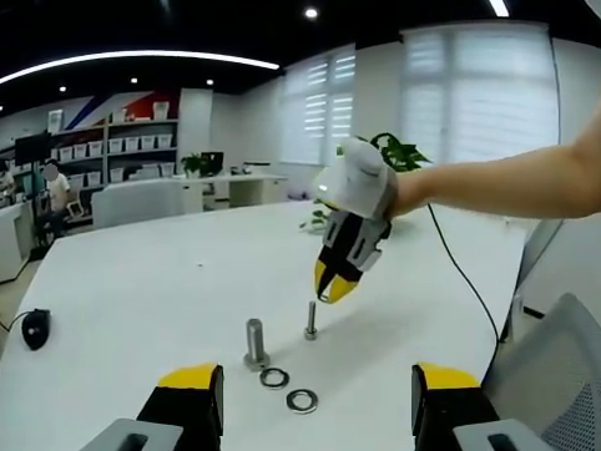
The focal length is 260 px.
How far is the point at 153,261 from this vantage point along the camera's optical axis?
24.06 inches

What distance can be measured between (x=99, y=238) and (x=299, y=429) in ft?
3.140

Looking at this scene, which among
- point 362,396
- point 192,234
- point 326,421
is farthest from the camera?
point 192,234

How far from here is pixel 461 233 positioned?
1.045 meters

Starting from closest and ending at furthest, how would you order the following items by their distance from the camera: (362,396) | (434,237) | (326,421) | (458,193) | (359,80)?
(326,421), (362,396), (458,193), (434,237), (359,80)

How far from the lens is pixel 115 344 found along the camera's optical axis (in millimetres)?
295

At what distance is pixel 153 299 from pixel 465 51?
3055 millimetres

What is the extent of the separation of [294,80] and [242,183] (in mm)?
2165

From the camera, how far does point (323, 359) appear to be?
31.7cm

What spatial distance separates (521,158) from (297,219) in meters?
0.914

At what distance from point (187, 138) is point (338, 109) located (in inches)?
114.68

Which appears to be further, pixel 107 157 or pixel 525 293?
pixel 107 157

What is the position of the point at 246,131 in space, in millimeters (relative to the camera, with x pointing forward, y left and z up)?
(5283, 1146, 2005)

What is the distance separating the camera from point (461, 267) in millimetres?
650

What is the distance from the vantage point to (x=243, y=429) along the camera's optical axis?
20.3 centimetres

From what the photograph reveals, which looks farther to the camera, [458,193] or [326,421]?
[458,193]

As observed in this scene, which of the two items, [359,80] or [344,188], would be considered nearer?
[344,188]

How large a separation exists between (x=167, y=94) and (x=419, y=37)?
14.080 feet

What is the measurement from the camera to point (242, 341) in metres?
0.344

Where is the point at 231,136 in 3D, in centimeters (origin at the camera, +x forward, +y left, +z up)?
(529.9, 147.1, 191.9)

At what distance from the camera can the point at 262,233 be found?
886mm

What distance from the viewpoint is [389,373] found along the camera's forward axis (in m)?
0.287

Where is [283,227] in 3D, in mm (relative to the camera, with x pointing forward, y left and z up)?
(968, 61, -6)
